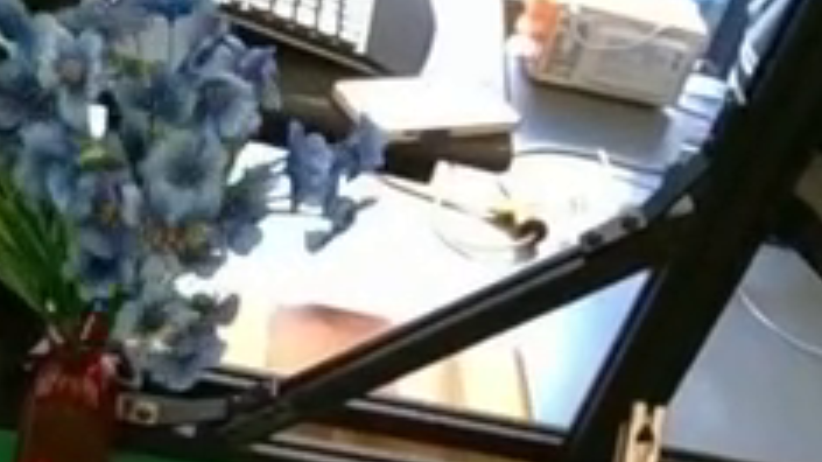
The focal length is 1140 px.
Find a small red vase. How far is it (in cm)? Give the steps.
Position in the image: (64, 453)
Edges: (24, 414), (114, 428)
Apparent size = √((114 − 24)² + (428 − 414)²) = 91 px
Real size ≈ 4.8 cm
Depth = focal length × real size ÷ apparent size = 1140 × 4.8 ÷ 91 = 60.1 cm
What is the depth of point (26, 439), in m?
0.61
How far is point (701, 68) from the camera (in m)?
3.41
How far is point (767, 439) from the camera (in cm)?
226.4
